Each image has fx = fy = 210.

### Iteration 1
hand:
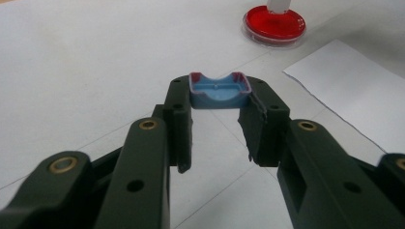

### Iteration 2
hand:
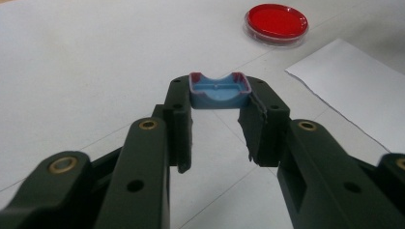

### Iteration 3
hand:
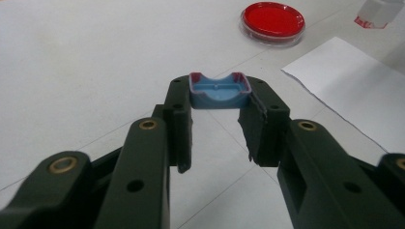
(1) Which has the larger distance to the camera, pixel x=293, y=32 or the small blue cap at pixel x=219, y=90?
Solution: pixel x=293, y=32
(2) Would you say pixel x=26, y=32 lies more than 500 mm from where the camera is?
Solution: no
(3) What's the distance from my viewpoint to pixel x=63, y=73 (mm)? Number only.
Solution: 212
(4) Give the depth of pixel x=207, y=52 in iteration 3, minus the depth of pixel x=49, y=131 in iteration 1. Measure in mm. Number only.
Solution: 65
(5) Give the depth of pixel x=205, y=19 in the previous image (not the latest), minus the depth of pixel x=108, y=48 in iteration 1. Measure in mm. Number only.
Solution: 41
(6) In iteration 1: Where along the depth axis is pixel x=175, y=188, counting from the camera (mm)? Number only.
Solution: 152
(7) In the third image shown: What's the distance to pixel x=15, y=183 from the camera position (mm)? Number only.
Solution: 146
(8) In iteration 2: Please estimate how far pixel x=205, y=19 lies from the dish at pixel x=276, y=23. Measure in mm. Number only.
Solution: 94
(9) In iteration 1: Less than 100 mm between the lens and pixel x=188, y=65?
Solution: no
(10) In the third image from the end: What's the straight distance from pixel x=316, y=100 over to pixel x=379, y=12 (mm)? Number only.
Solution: 237
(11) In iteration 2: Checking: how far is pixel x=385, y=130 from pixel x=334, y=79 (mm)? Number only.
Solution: 67
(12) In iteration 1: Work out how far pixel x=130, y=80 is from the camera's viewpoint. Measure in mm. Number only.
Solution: 214
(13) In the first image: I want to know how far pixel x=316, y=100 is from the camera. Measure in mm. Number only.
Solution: 207
